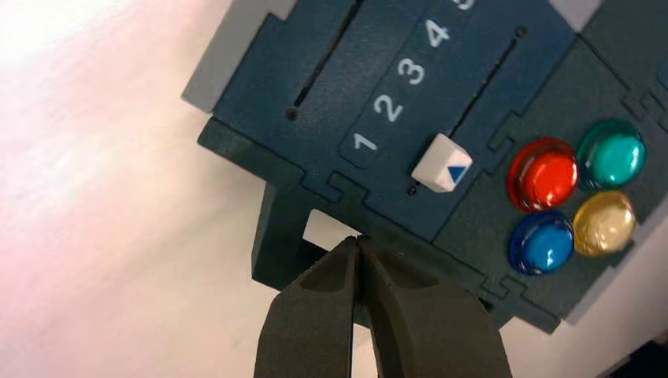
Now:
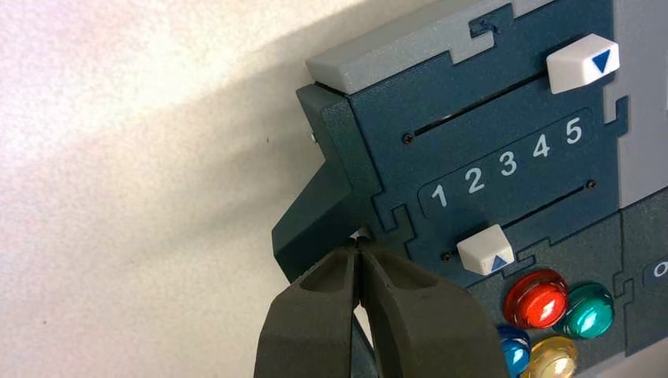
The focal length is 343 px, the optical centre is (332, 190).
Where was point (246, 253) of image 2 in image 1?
[47, 300]
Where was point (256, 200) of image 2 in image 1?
[35, 245]
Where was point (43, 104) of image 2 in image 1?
out of view
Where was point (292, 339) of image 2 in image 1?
on the gripper
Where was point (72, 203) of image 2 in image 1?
out of view
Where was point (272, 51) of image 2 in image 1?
out of view
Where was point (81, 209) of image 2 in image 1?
out of view
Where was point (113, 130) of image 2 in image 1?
out of view
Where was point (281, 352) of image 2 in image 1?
on the gripper
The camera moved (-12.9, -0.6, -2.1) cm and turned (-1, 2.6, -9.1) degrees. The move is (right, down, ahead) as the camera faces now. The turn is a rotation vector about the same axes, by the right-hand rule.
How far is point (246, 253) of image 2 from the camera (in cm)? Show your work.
Match in image 1: (47, 300)
Lens distortion: small
Without the rotation = (47, 300) rotated by (1, -2.6, 9.1) degrees = (7, 249)
Disparity in x = 7 - 246 = -239 px
Pixels from centre = 7 - 332 = -325 px
Depth = (focal length * move right - pixels from centre * move ahead) / disparity = (343 * (-12.9) - (-325) * (-2.1)) / (-239) = (-4424.7 - 682.5) / (-239) = -5107.2 / (-239) = 21.4 cm
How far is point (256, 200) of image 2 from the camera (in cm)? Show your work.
Match in image 1: (35, 245)
Lens distortion: small
Without the rotation = (35, 245) rotated by (1, -2.6, 9.1) degrees = (2, 190)
Disparity in x = 2 - 256 = -254 px
Pixels from centre = 2 - 332 = -330 px
Depth = (focal length * move right - pixels from centre * move ahead) / disparity = (343 * (-12.9) - (-330) * (-2.1)) / (-254) = (-4424.7 - 693) / (-254) = -5117.7 / (-254) = 20.1 cm
